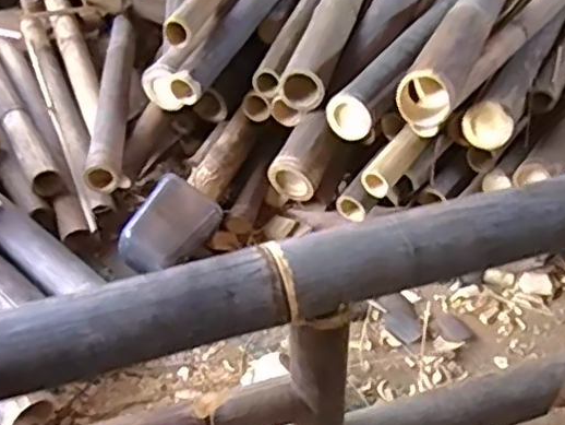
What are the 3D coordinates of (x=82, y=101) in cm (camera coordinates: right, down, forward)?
(-39.4, -21.6, 134.6)

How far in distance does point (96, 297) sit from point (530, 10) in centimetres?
93.8

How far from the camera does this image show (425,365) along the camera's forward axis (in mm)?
937

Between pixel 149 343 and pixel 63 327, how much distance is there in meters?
0.07

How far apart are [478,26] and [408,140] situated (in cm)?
18.1

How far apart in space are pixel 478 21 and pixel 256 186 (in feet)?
1.42

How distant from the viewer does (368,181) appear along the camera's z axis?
100.5 cm

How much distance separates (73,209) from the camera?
1.06 meters

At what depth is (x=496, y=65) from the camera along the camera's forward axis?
104.4 cm

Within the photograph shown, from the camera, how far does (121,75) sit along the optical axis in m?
1.32

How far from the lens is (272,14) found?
1.27 metres

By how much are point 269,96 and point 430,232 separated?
653 millimetres

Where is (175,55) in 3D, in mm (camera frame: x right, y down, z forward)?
(-175, -253, 1119)

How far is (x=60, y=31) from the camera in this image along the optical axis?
56.64 inches

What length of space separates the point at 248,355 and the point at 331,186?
33.0cm

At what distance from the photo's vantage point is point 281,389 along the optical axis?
2.101 feet

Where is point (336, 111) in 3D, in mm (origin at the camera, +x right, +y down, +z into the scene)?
(83, -152, 1051)

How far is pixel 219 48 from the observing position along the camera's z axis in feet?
3.82
